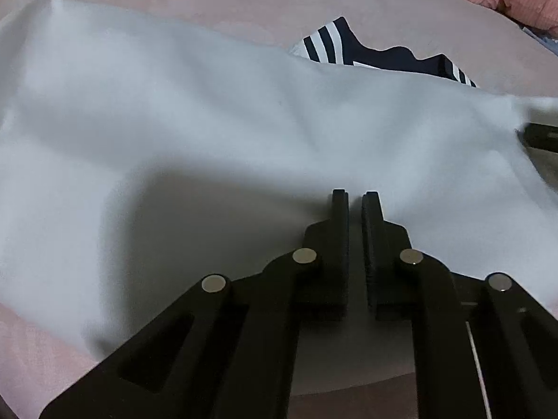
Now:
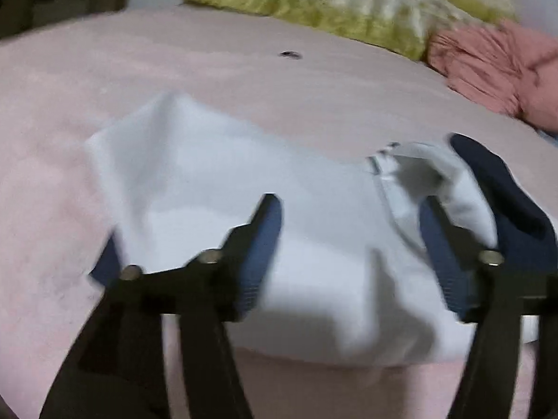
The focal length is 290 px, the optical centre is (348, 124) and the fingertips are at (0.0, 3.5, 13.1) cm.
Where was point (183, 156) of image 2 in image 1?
[32, 71]
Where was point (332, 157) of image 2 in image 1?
[259, 43]
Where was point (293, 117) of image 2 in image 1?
[219, 4]
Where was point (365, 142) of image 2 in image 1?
[310, 23]
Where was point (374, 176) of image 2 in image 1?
[313, 62]
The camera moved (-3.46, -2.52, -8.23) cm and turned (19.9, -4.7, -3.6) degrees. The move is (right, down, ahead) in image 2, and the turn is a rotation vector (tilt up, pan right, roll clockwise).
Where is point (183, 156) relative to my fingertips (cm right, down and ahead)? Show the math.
In image 1: (32, 71)
Lens distortion: too large to triangulate
Estimated depth ≈ 16.8 cm
Right of the camera ≈ -10.9 cm
Down from the camera ≈ 2.1 cm
From the fingertips = (right, down, depth) - fingertips = (-10.9, 2.1, 16.8) - (0.0, 3.5, 13.1) = (-10.9, -1.4, 3.7) cm
Between the fingers? no
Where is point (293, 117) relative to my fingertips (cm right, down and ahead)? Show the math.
In image 1: (219, 4)
Lens distortion: too large to triangulate
Estimated depth ≈ 38.5 cm
Right of the camera = (x - centre x) · depth / focal length = (293 - 348) · 38.5 / 290 = -7.3 cm
Down from the camera = (y - centre y) · depth / focal length = (117 - 124) · 38.5 / 290 = -0.9 cm
From the fingertips = (right, down, depth) - fingertips = (-7.3, -0.9, 38.5) - (0.0, 3.5, 13.1) = (-7.3, -4.4, 25.4) cm
Between the fingers? no
